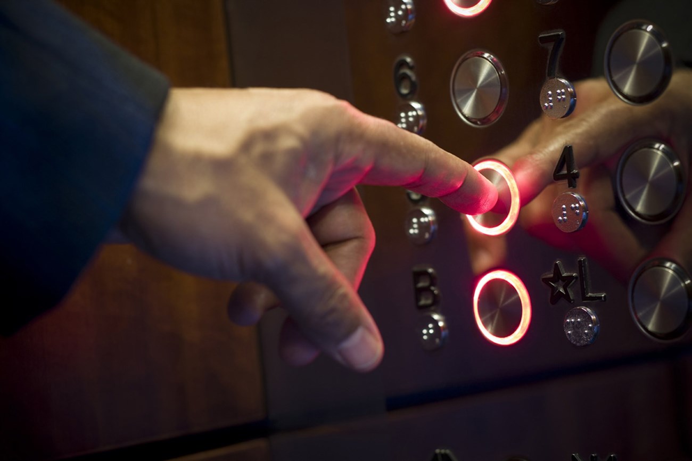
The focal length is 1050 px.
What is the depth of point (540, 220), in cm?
40.8
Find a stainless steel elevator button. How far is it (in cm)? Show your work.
Location: (638, 62)
Endpoints: (638, 20), (638, 103)
Apparent span = 103 - 20 = 83 px
Actual span ≈ 2.9 cm
Depth = focal length * actual span / apparent span = 1050 * 2.9 / 83 = 36.7 cm
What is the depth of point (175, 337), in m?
0.548
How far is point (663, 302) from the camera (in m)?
0.364
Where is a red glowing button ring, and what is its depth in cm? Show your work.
Location: (503, 200)
Endpoints: (495, 235), (500, 161)
Apparent span = sqrt((500 - 495)^2 + (235 - 161)^2) = 74 px
Actual span ≈ 3.0 cm
Depth = focal length * actual span / apparent span = 1050 * 3.0 / 74 = 42.6 cm
